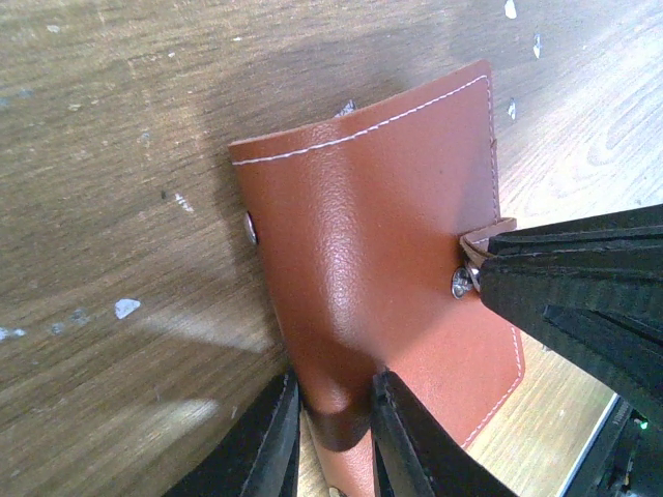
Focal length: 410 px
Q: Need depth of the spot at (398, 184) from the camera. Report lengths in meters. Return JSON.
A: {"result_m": 0.087}
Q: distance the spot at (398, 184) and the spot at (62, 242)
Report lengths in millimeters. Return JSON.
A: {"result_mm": 63}
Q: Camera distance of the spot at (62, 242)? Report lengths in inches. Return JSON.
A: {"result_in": 2.5}
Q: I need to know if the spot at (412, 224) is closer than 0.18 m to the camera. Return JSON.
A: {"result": true}
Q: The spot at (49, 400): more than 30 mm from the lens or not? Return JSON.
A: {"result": true}
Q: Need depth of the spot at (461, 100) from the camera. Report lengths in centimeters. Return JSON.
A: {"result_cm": 9.6}
